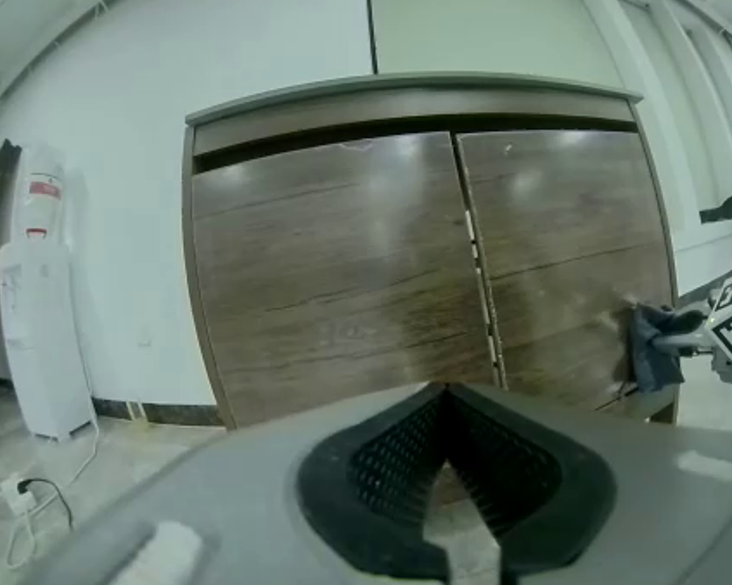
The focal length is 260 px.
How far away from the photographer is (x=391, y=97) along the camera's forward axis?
0.290 meters

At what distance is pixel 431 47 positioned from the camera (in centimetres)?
87.4

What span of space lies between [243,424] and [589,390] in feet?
1.638

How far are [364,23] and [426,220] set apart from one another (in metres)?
1.134

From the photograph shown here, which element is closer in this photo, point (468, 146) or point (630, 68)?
point (468, 146)

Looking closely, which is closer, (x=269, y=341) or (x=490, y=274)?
(x=490, y=274)

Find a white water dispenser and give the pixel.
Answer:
(42, 288)

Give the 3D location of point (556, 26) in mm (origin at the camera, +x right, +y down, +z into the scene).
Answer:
(993, -1540, 762)

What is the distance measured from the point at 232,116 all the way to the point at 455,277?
376 mm

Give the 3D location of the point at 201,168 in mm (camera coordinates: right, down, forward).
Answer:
(-235, -159, 326)

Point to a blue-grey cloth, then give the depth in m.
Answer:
[644, 348], 0.258 m

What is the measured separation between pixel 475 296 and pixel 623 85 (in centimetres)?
185.1

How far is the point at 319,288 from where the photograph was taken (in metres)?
0.322

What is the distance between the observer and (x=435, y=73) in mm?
271

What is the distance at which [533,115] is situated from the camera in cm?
26.9

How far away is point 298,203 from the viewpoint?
0.315m

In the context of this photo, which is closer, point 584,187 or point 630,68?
point 584,187

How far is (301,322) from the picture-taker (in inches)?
12.88

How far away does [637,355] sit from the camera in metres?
0.269
